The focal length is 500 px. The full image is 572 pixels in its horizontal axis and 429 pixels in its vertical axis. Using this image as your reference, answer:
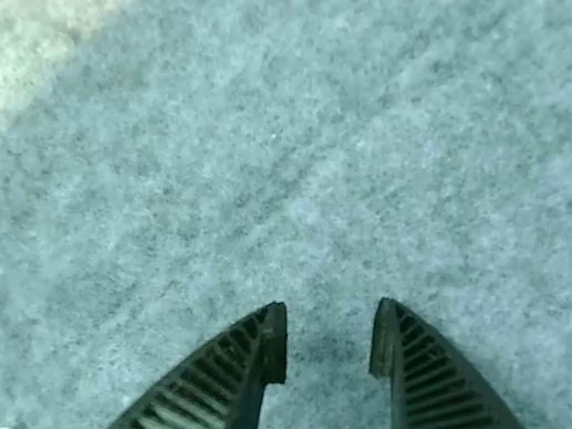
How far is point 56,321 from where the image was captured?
15.7 cm

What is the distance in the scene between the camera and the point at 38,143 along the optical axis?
162 mm

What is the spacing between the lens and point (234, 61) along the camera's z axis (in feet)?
0.47

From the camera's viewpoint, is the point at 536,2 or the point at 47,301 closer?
the point at 536,2

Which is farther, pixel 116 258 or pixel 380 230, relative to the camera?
pixel 116 258

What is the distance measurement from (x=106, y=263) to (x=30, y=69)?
67mm

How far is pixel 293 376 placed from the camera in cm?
13.3

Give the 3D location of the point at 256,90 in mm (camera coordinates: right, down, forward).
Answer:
(-8, -35, 141)

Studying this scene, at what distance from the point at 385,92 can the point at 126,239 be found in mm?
85

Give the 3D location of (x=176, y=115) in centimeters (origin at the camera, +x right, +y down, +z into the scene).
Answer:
(-3.1, -2.9, 14.8)

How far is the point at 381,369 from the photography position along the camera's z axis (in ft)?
0.37

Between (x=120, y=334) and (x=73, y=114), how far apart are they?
0.223 ft

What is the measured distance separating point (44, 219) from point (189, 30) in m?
0.07

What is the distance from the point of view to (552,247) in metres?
0.12

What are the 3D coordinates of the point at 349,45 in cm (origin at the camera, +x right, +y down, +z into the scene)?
(1.7, -4.5, 13.4)

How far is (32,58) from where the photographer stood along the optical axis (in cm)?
16.4

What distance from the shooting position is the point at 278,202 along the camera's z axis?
0.14 metres

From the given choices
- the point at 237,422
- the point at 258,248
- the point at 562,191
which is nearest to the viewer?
the point at 237,422

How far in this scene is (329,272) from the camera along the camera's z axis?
0.13 meters

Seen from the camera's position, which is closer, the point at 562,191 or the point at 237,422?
the point at 237,422

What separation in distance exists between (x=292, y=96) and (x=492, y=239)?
6.5 cm

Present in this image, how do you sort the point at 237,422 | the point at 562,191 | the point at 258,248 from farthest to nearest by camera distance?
the point at 258,248
the point at 562,191
the point at 237,422

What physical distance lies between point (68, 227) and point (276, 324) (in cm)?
8.0
